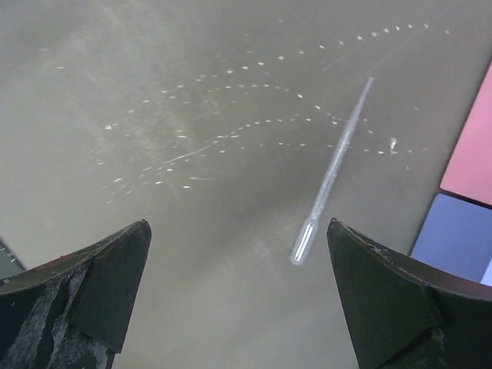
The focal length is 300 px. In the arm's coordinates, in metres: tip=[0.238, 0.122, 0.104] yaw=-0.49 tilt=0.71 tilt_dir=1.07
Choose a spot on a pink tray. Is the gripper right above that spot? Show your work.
Pink tray: pixel (467, 178)
Where the gripper would land: (238, 193)
Offset right in the image ≈ 0.158 m
Offset up in the image ≈ 0.018 m
Image right, in the arm's axes = (cos(yaw), sin(yaw)) = (cos(-0.49), sin(-0.49)) = (0.882, -0.471)
Image up, in the arm's axes = (-sin(yaw), cos(yaw)) = (0.471, 0.882)
Move = offset right × image right + offset up × image up = 0.158 × (0.882, -0.471) + 0.018 × (0.471, 0.882) = (0.148, -0.059) m
New position = tip + move = (0.238, 0.122) + (0.148, -0.059) = (0.386, 0.063) m
Length of the move = √(0.148² + (-0.059)²) = 0.159 m
Lined up (within 0.02 m)? 0.159 ≥ 0.02, so no
